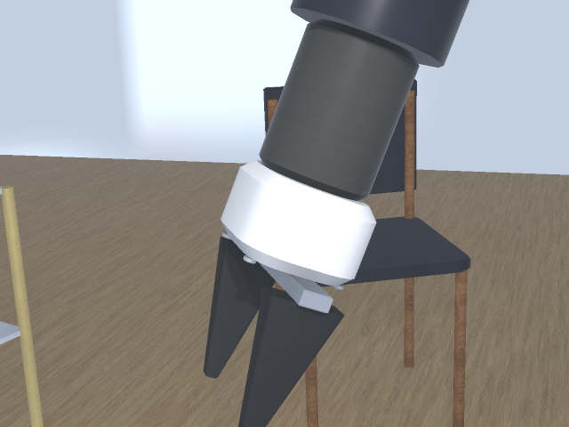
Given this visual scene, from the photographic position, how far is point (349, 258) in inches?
12.24

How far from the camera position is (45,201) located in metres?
4.630

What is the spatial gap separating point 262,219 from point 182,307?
278.9cm

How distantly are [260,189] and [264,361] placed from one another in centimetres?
6.1

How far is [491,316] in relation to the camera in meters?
2.866

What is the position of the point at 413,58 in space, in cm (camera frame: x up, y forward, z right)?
(5.7, 31.3, 4.8)

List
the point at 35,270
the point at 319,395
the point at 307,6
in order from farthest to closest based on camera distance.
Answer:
1. the point at 35,270
2. the point at 319,395
3. the point at 307,6

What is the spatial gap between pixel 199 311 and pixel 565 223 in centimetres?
183.0

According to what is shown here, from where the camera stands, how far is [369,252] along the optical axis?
6.947 ft

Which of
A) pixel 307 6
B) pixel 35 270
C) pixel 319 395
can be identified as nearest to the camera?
pixel 307 6

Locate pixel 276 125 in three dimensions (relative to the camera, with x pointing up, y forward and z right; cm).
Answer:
(3.3, 31.7, -0.3)

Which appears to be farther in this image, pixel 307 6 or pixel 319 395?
pixel 319 395

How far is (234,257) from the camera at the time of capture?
35.7 cm

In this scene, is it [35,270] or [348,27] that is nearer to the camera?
[348,27]

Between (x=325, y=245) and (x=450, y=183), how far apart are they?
4467mm

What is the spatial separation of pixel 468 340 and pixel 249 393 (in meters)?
2.478

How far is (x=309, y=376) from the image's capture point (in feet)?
6.670

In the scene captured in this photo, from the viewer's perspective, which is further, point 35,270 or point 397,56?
point 35,270

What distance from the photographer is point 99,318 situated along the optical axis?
2973 millimetres

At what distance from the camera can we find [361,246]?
1.028ft

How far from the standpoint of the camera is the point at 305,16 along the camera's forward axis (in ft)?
1.073

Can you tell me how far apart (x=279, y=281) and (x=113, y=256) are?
3.418 m

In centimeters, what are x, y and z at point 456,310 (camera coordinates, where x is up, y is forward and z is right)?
(-23.8, 207.2, 42.1)
